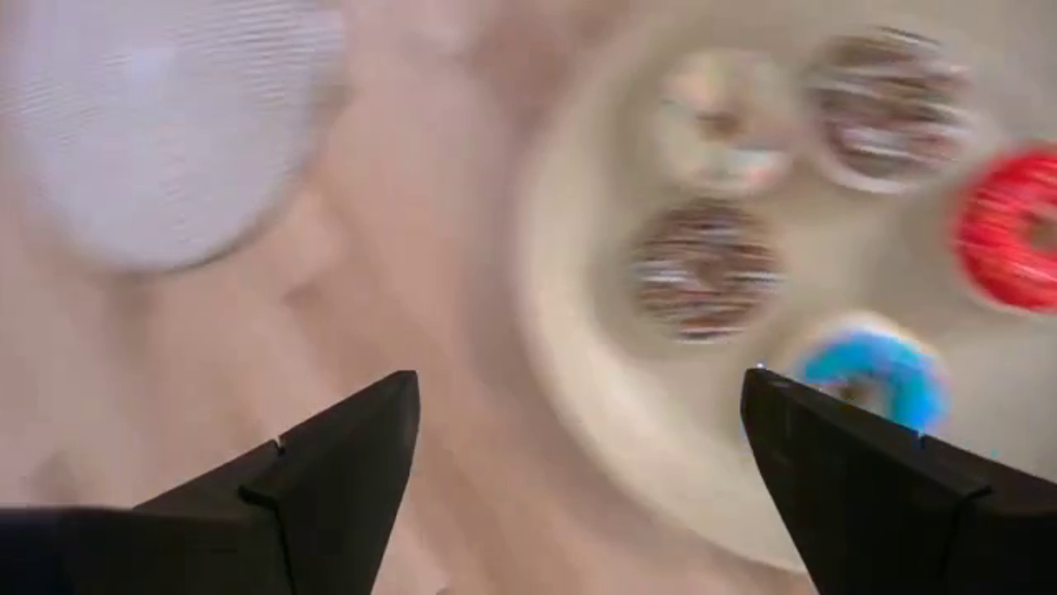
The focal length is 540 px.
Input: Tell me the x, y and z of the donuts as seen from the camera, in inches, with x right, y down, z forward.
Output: (2.3, -0.4, 7.2)
